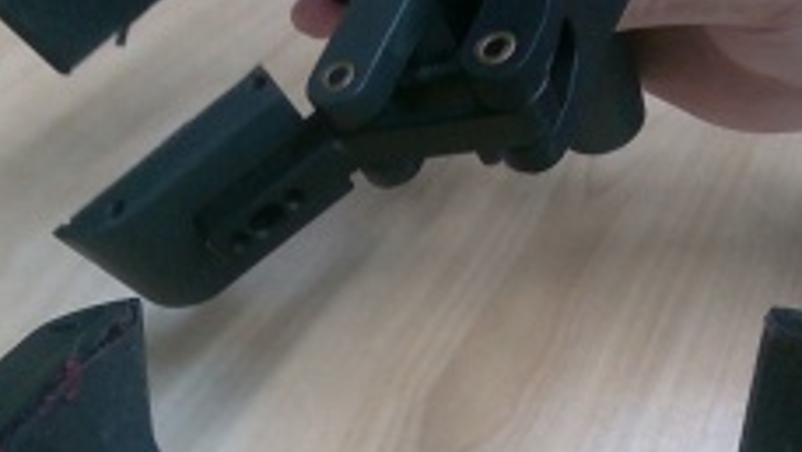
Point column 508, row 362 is 0.0 cm above the tabletop.
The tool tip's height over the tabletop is 8.6 cm.
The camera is 18.1 cm above the tabletop.
